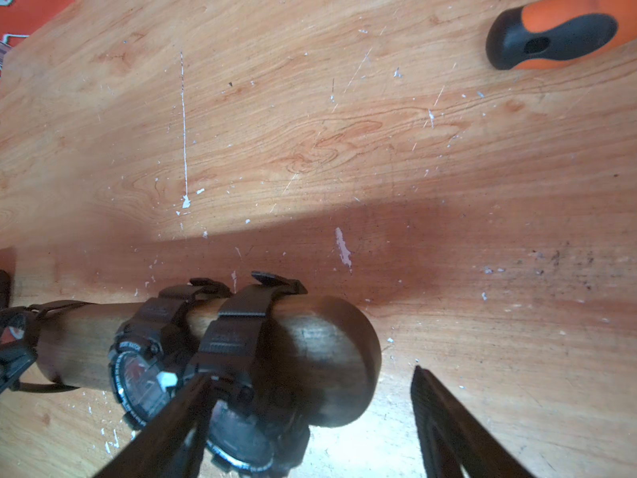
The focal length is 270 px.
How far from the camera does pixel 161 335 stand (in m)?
0.122

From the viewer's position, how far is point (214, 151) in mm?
266

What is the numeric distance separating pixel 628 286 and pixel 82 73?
2.102ft

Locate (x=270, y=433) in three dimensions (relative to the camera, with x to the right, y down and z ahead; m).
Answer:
(-0.017, 0.066, 0.098)

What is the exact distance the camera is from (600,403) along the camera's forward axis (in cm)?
13.7

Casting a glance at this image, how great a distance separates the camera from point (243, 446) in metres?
0.103

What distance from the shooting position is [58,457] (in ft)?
1.011

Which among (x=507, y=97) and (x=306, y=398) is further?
(x=507, y=97)

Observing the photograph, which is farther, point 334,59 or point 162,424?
point 334,59

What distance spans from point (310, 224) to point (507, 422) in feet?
0.541

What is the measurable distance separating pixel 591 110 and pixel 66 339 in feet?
1.139

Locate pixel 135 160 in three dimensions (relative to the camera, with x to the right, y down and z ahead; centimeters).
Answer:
(-22.3, -8.9, 31.9)

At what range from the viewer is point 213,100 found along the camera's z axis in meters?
0.275

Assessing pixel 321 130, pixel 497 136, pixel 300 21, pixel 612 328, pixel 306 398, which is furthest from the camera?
pixel 300 21

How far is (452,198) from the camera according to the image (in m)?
0.174

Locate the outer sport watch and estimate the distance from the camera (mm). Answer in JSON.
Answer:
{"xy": [245, 434], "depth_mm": 101}

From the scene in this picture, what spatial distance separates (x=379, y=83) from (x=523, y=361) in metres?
0.193

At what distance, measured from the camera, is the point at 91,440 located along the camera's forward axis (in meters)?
0.288
